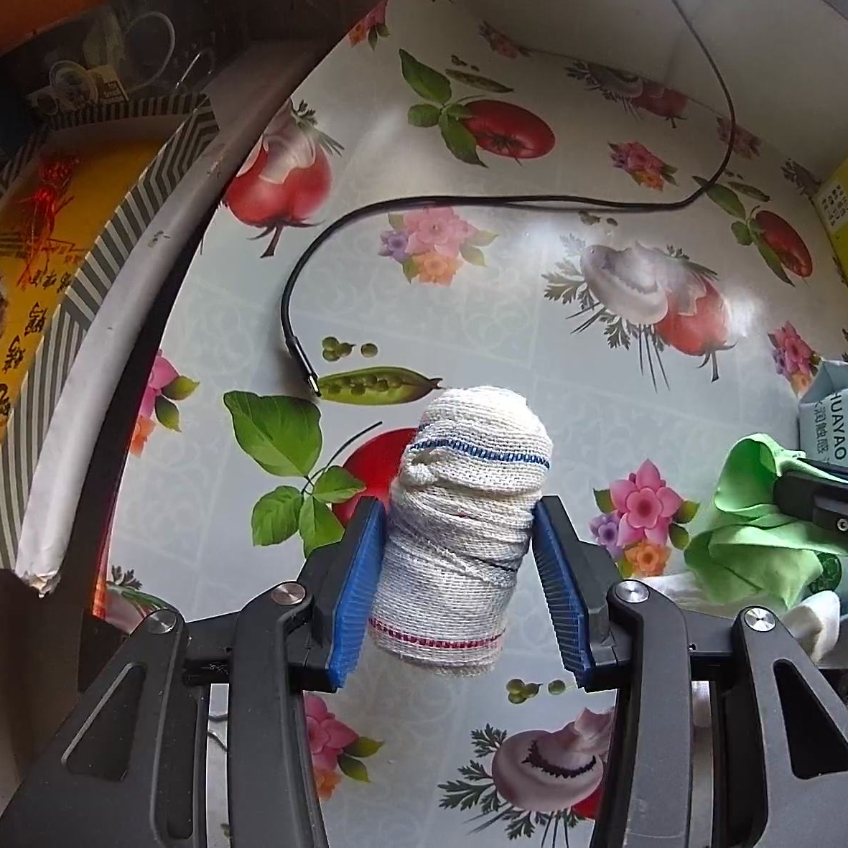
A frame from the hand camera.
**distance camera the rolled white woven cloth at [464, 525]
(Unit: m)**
0.104m

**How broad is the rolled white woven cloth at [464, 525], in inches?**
1.5in

